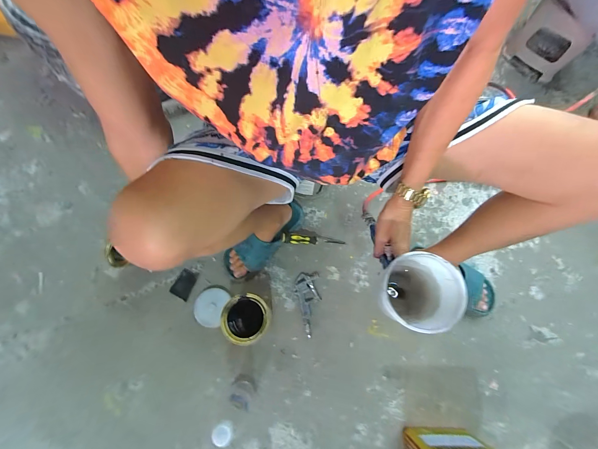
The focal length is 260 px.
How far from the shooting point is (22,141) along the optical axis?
0.78 metres

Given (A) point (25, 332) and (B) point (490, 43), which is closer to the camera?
(B) point (490, 43)

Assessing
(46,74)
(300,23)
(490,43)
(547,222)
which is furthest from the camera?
(46,74)

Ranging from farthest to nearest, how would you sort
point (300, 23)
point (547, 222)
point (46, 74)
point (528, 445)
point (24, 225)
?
1. point (46, 74)
2. point (24, 225)
3. point (528, 445)
4. point (547, 222)
5. point (300, 23)

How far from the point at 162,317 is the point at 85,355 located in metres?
0.19

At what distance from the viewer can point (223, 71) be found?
0.21m

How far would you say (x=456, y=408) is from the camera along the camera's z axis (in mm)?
634

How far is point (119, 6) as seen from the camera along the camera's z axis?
183mm

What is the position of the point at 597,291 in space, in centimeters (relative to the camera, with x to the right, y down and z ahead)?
(86.1, 19.2, 74.9)

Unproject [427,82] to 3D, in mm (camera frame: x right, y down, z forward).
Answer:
(133, -147, 269)

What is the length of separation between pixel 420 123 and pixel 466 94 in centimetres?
6.2

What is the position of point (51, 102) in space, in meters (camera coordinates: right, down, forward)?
(-0.786, -0.387, 0.826)

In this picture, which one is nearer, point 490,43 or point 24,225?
point 490,43

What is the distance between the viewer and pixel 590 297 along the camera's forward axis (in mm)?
738

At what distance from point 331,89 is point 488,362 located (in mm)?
803

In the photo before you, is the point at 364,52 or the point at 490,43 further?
the point at 490,43

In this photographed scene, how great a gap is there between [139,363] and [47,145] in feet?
2.30

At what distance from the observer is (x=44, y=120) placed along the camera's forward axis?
2.655 feet

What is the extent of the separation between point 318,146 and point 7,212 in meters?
0.96

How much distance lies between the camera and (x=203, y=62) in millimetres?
205

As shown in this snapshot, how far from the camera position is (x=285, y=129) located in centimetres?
25.3

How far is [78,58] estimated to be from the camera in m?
0.23

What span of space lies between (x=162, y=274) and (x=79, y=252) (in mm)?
233
